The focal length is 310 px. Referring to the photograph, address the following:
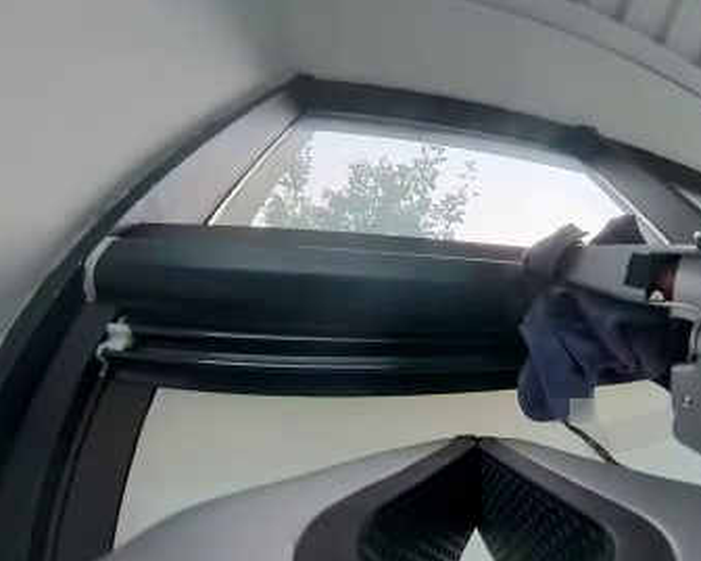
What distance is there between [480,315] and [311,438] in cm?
16.0

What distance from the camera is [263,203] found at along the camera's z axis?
0.667 m

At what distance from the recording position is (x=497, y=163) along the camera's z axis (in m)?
0.866

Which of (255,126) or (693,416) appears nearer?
(693,416)

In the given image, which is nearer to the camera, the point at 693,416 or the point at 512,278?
the point at 693,416

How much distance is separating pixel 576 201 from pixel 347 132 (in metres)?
0.711

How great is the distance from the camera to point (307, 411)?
0.832 ft

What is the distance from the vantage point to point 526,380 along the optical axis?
6.99 inches

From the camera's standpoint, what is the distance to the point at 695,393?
0.085m

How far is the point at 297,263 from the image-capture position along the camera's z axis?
0.224 metres

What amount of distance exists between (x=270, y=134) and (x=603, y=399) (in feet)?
2.484

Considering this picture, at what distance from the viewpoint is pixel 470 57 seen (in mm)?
783

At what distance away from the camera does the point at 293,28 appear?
2.532 ft

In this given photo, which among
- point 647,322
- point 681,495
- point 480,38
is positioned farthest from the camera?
point 480,38

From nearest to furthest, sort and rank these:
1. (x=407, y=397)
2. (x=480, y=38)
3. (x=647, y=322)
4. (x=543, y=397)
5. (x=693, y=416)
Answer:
(x=693, y=416)
(x=647, y=322)
(x=543, y=397)
(x=407, y=397)
(x=480, y=38)

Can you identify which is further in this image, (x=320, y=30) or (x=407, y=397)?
(x=320, y=30)

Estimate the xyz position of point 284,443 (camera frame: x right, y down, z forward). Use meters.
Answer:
(-0.056, 0.122, 0.236)

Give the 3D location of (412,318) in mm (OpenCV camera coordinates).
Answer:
(42, 26, 216)

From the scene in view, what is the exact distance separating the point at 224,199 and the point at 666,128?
1460 millimetres

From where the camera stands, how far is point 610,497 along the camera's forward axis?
0.047m

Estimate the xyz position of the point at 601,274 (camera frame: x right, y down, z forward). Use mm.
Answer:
(142, -5, 142)

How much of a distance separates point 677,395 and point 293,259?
0.248m

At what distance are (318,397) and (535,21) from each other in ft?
3.583
